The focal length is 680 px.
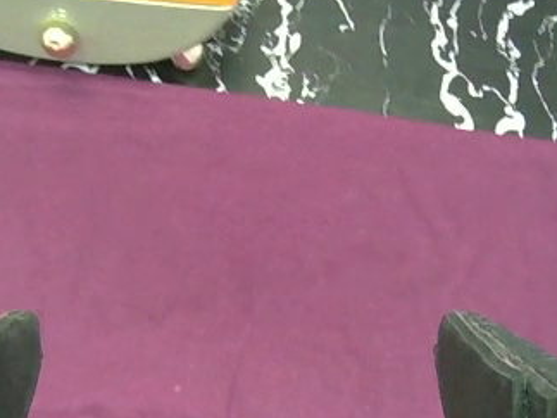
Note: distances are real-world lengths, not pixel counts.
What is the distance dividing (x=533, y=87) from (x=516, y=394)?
47.1 centimetres

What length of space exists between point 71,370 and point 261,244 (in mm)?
149

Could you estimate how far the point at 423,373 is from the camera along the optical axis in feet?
1.454

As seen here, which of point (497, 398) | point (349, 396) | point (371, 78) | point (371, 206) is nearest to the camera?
point (497, 398)

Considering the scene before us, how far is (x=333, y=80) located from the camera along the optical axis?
51.4cm

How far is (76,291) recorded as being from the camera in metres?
0.444

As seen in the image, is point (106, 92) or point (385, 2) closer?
point (106, 92)

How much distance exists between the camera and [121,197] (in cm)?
46.8

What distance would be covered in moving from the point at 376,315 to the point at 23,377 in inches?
13.49

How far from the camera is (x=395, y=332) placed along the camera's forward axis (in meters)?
0.451

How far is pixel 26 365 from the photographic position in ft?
0.445

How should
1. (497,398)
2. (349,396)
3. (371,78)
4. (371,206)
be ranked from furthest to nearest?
(371,78) → (371,206) → (349,396) → (497,398)

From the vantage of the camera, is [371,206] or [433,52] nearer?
[371,206]

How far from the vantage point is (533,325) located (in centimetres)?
45.9

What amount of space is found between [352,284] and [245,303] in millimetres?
74

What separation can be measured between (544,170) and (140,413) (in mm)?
333

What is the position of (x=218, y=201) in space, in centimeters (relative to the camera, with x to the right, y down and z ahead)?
(-4.2, -0.5, 47.3)

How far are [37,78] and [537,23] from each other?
0.388 meters

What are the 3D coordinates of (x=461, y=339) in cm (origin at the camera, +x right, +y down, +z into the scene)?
(3.5, 2.5, 12.8)

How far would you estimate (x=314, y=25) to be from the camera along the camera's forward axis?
1.734 feet

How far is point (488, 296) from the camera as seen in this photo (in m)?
0.465

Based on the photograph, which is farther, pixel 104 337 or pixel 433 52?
pixel 433 52

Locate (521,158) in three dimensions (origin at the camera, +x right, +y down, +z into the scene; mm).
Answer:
(179, -37, 504)
